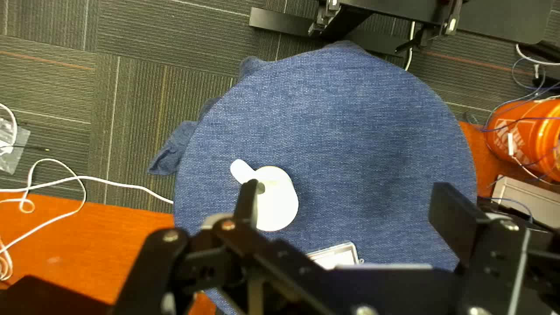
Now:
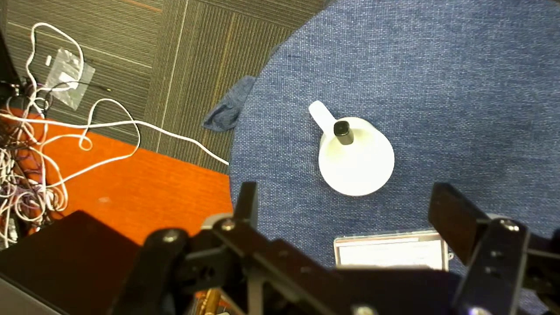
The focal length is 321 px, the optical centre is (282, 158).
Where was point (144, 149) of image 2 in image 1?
[91, 203]
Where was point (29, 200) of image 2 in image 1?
out of view
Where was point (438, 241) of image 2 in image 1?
[349, 252]
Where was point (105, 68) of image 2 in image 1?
[41, 129]
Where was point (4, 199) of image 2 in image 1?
out of view
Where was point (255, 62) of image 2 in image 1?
[191, 108]
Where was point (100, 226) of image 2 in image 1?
[52, 287]
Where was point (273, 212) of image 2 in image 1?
hidden
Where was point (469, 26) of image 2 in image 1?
[343, 88]
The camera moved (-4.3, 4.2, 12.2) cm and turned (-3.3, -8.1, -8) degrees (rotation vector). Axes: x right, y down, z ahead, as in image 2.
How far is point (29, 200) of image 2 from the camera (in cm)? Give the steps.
Match in image 1: out of view, so can't triangulate
Depth by eye ≈ 139.7 cm
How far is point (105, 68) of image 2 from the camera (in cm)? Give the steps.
Match in image 1: (41, 129)
Lens distortion: small
Without the rotation = (41, 129) rotated by (3.3, 8.1, 8) degrees = (111, 86)
Shift in y = 86 - 68 = 18 px
Pixels from centre = 86 - 158 = -72 px
Depth = (focal length · move down - pixels from centre · move ahead) / shift = (321 · 4.2 - (-72) · 12.2) / 18 = (1348.2 - (-878.4)) / 18 = 2226.6 / 18 = 123.7 cm
